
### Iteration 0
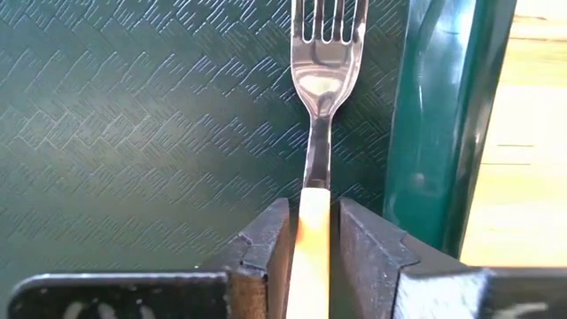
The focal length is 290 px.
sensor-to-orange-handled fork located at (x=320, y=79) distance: 9.8 cm
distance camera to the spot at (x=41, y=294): 3.5 cm
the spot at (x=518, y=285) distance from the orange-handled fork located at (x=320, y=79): 7.9 cm
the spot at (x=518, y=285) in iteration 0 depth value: 3.5 cm

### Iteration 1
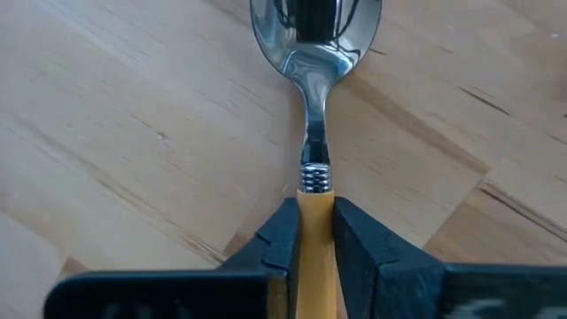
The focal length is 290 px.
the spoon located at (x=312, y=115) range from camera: 9.2 cm
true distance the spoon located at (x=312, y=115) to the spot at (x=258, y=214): 4.3 cm
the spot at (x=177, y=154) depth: 10.8 cm

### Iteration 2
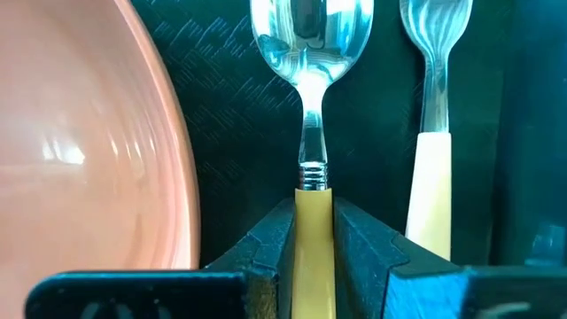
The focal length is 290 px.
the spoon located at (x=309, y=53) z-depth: 9.8 cm
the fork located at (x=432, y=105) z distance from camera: 10.2 cm
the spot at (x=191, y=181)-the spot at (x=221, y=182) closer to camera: the spot at (x=191, y=181)
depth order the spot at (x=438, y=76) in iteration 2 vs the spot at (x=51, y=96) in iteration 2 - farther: the spot at (x=51, y=96) in iteration 2
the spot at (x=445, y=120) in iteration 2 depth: 10.1 cm
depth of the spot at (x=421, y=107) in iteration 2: 10.3 cm
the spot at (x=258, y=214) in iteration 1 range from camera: 11.0 cm
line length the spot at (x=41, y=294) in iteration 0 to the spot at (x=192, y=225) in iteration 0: 9.1 cm
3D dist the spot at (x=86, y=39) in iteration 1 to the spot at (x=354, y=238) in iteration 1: 11.5 cm
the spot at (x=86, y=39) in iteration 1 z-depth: 10.4 cm
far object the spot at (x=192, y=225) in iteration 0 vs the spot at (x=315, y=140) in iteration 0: the spot at (x=192, y=225) in iteration 0
